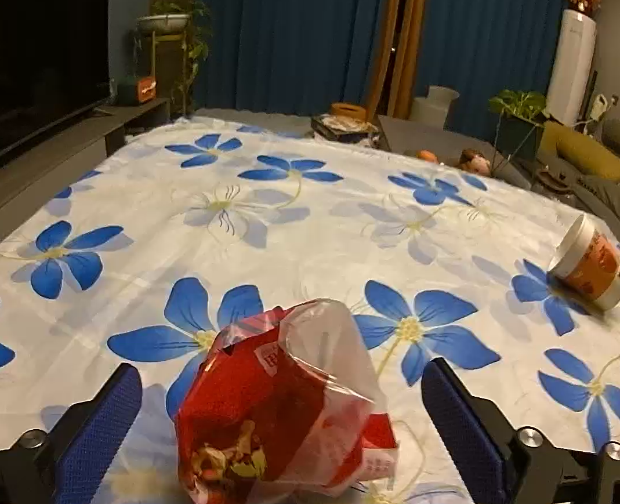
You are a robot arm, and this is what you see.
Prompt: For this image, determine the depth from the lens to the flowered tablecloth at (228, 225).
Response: Depth: 11.3 in.

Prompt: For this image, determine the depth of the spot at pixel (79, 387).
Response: Depth: 5.8 in.

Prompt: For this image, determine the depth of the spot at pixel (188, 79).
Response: Depth: 73.6 in.

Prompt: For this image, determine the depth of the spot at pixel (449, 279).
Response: Depth: 10.6 in.

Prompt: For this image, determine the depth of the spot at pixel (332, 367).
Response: Depth: 4.2 in.

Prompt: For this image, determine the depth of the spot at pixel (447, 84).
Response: Depth: 106.7 in.

